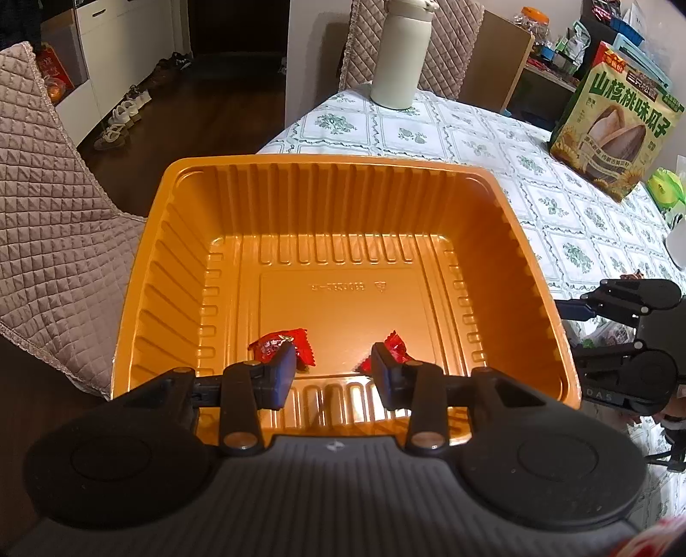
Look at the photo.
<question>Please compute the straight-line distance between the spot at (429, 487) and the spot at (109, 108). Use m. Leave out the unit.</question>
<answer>2.331</answer>
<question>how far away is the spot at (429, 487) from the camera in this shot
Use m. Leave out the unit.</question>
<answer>0.046</answer>
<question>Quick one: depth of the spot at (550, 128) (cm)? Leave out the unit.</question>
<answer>105.4</answer>
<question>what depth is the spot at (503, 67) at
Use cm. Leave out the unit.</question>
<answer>78.8</answer>
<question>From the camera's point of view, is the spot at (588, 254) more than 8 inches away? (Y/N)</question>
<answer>Y.</answer>
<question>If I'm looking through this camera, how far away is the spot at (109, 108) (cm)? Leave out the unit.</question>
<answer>148.1</answer>
